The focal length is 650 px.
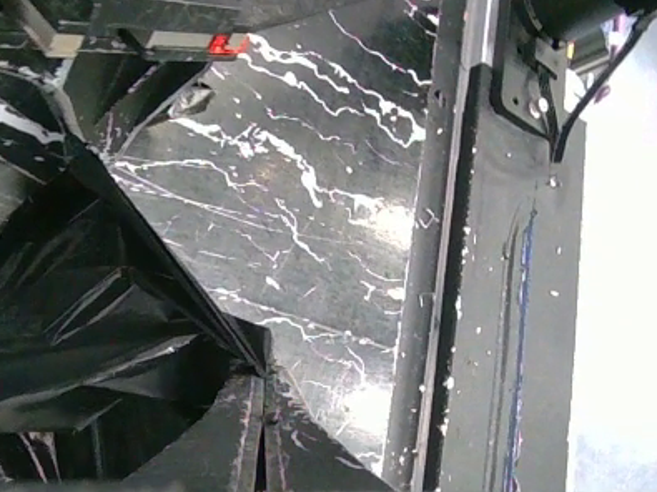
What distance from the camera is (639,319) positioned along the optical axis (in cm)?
53.5

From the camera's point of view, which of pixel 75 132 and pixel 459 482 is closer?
pixel 75 132

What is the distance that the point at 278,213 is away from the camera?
34.3 cm

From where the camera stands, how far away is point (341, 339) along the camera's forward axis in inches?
13.94

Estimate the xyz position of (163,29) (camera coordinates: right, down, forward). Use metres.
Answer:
(-0.050, -0.065, 0.196)

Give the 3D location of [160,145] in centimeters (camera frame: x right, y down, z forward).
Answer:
(-8.1, -4.8, 30.8)

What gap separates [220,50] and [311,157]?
140 millimetres

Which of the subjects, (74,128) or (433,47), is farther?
(433,47)

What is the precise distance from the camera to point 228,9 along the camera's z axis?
211 millimetres

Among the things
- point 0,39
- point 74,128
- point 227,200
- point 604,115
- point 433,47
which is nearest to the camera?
point 0,39

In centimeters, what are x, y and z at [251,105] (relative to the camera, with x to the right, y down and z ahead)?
(-4.1, -7.3, 34.5)

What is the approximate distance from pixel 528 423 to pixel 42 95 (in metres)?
0.348

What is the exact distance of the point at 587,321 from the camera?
491 millimetres

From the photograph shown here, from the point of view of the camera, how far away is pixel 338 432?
1.119 ft

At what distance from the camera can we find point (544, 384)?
44.6cm

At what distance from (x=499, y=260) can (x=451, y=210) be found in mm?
47

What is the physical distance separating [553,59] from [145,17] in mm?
383

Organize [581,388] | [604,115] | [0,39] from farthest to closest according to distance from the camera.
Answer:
[604,115] > [581,388] > [0,39]

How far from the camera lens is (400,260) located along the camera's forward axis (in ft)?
1.281

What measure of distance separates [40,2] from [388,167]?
0.263 m

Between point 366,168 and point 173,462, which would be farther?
point 366,168

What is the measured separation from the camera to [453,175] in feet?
1.468

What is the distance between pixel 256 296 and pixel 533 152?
257 mm
